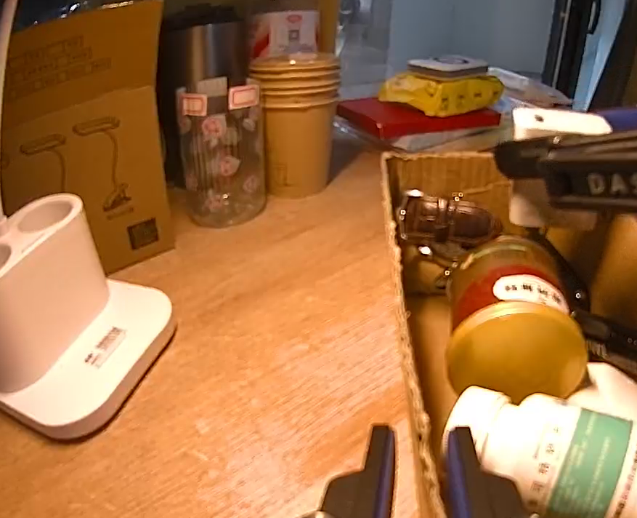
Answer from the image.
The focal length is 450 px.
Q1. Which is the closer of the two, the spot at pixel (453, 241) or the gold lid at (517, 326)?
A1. gold lid at (517, 326)

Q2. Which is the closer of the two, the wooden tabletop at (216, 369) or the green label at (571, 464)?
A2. green label

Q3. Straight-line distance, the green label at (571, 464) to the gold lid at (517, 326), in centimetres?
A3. 5.1

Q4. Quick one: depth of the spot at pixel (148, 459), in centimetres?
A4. 16.6

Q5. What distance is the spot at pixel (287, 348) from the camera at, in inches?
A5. 8.7

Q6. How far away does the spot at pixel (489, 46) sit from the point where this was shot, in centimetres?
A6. 214.0

